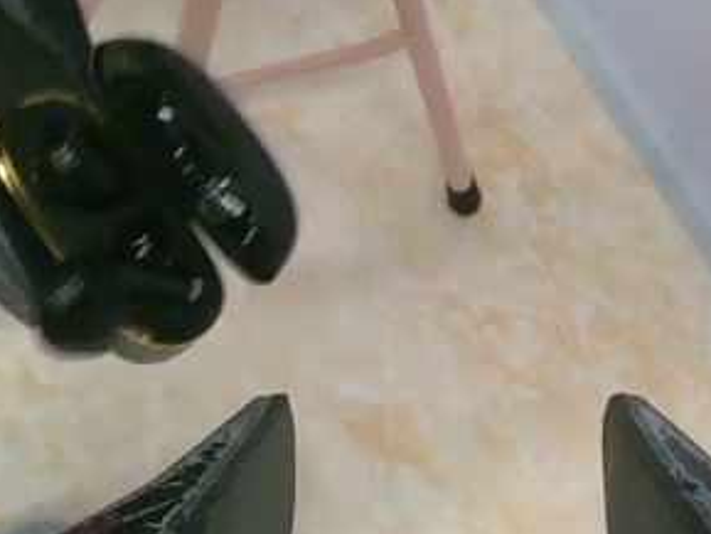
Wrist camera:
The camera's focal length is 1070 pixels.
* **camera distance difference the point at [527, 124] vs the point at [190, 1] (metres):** 0.148
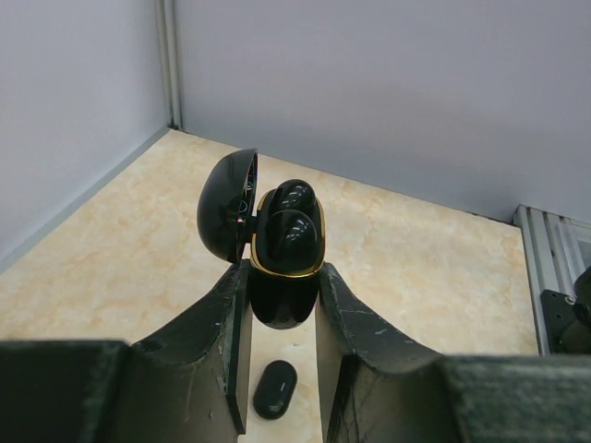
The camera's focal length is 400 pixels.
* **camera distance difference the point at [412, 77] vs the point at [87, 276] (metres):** 0.154
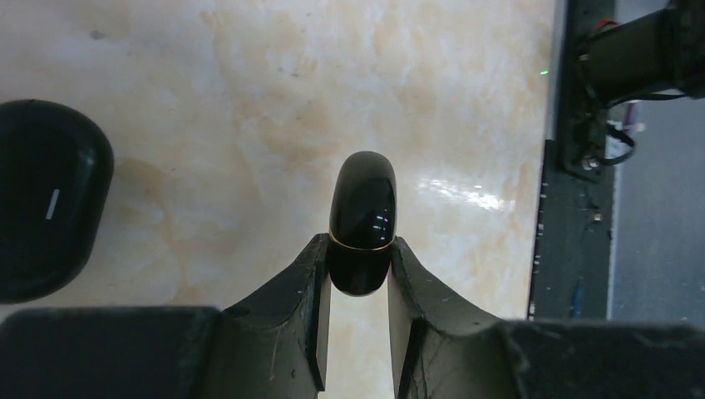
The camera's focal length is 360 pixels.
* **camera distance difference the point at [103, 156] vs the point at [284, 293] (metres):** 0.041
